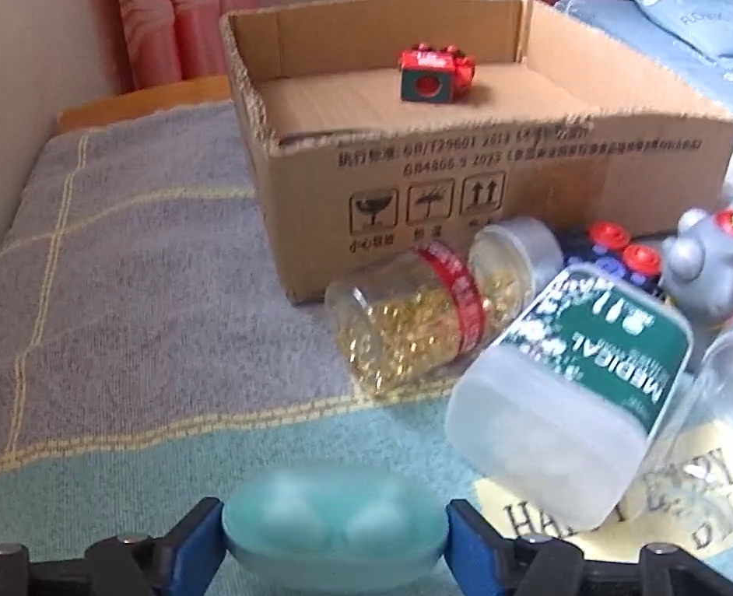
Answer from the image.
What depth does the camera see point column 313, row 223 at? I'd estimate 22.5 centimetres.
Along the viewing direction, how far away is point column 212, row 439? 20.4 centimetres.
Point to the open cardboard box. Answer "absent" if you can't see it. column 498, row 162
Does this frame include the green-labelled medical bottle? yes
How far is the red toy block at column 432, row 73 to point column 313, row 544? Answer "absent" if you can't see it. Somewhere around 32.7 centimetres.
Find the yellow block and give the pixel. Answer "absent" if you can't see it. absent
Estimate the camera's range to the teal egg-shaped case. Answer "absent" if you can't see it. Looks like 12.1 centimetres.
